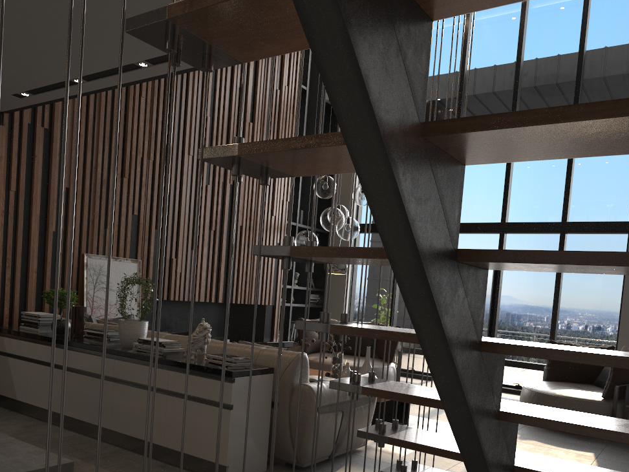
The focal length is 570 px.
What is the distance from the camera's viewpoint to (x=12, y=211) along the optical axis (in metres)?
5.43

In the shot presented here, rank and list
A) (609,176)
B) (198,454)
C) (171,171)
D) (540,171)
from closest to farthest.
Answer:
(198,454), (171,171), (609,176), (540,171)

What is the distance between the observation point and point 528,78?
8868 millimetres

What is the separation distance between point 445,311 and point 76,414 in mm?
3790

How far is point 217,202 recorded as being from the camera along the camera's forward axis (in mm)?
7678

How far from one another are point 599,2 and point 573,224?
10.1 ft

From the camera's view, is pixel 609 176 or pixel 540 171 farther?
pixel 540 171

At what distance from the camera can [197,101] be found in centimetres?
742

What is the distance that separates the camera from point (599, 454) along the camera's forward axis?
4754mm

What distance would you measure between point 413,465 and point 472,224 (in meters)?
6.84

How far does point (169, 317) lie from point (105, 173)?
2160 millimetres

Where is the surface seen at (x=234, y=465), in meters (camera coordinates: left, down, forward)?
(0.50, 1.41, 3.34)

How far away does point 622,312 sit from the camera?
7390 mm

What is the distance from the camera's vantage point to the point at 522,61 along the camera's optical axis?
29.2ft

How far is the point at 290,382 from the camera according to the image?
3.60 metres

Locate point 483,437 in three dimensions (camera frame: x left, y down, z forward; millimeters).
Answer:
(-488, 574, 1556)

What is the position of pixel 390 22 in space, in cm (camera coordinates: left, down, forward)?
(-13, -36, 104)

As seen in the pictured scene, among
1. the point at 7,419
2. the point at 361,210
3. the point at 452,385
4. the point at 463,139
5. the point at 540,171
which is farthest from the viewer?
the point at 361,210

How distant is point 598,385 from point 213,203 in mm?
5205

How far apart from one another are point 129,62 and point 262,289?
484cm

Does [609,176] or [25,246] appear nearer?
[25,246]

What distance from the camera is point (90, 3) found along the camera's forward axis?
128 inches

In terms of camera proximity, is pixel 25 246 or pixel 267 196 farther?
pixel 267 196
